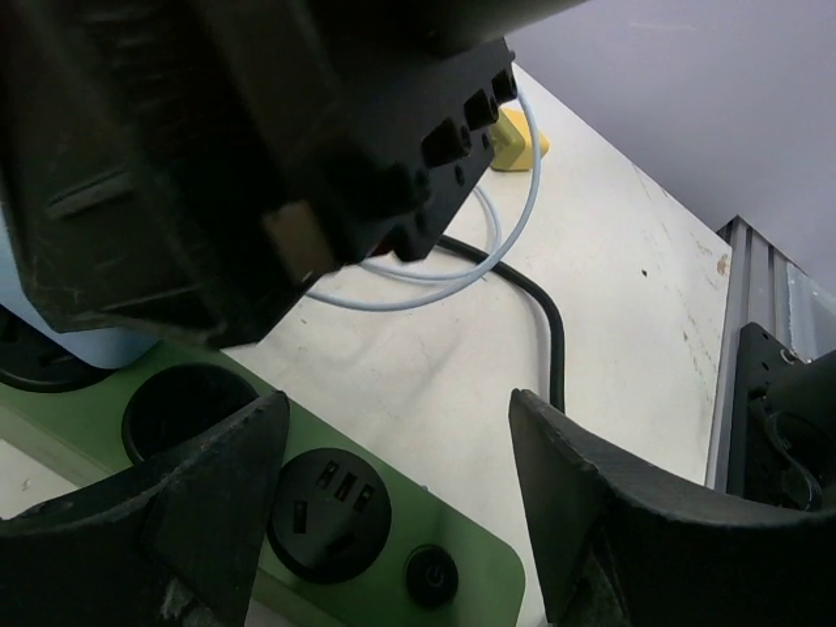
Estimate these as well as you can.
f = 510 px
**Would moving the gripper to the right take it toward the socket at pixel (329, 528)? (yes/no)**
No

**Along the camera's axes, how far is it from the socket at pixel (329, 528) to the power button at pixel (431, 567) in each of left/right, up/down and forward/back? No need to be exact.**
Right by 3 centimetres, then down by 1 centimetre, then forward by 1 centimetre

